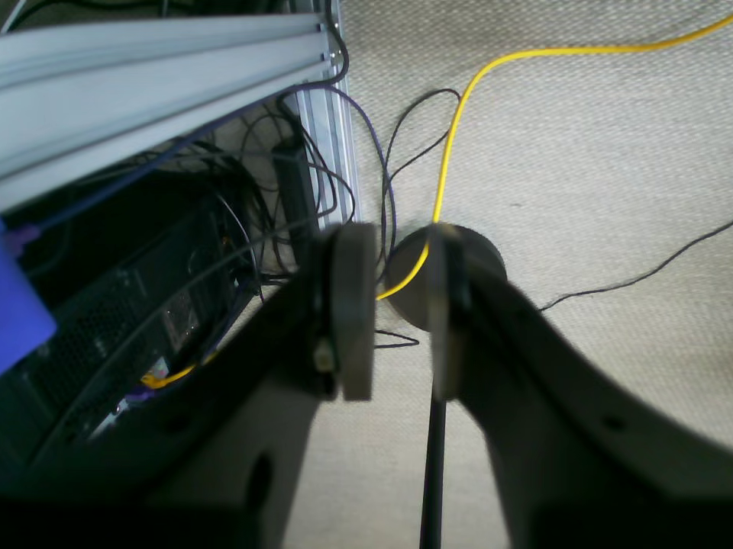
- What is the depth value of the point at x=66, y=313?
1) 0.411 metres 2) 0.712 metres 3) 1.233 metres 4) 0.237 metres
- 1
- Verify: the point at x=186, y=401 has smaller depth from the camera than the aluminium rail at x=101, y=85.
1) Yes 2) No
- 1
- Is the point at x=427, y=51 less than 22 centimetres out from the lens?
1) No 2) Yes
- 1
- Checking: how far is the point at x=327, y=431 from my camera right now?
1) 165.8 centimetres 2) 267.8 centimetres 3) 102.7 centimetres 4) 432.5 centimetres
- 3
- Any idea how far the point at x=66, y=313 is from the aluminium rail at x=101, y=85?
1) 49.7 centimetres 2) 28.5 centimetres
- 2
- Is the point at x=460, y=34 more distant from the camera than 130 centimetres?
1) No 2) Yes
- 1
